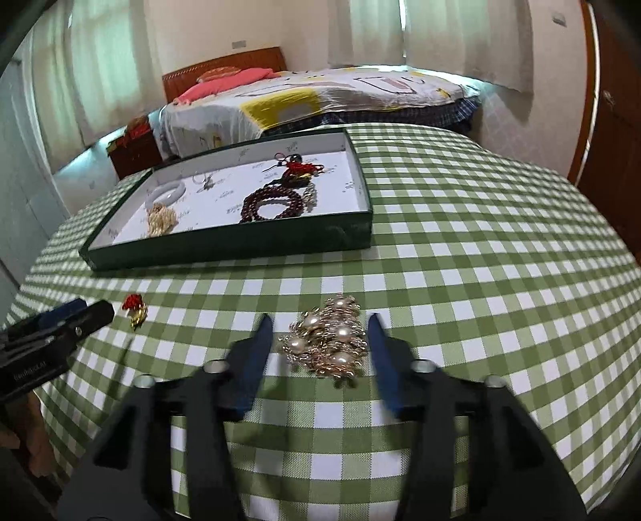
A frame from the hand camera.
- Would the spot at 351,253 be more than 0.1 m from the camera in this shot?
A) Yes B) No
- A) Yes
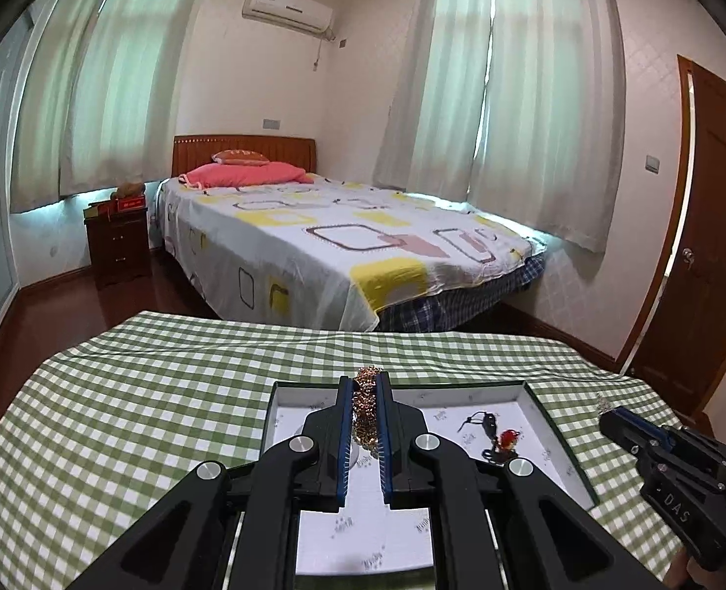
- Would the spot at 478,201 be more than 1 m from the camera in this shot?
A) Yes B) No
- A) Yes
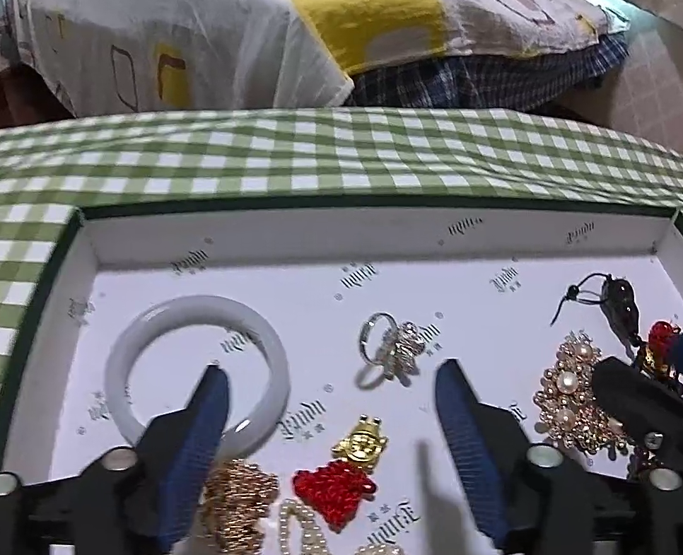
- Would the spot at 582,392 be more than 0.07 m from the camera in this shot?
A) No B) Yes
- B) Yes
